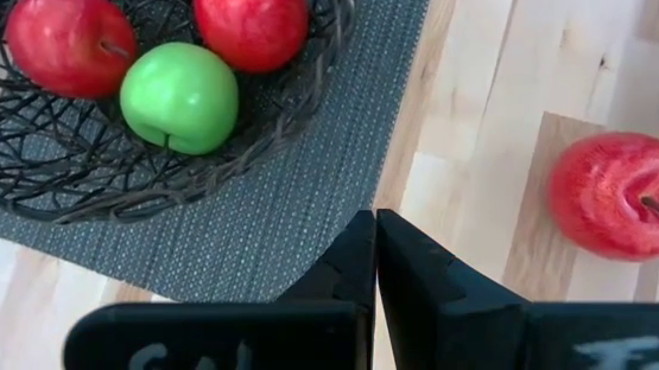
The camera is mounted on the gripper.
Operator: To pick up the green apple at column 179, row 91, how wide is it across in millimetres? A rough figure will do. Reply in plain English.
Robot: I'd say 75 mm.
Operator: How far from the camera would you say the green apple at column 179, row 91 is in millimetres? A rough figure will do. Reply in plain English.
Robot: About 247 mm from the camera.
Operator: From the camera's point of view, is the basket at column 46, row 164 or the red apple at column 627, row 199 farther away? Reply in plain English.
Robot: The basket is farther.
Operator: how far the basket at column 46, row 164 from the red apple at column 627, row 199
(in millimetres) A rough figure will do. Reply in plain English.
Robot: The distance is about 387 mm.
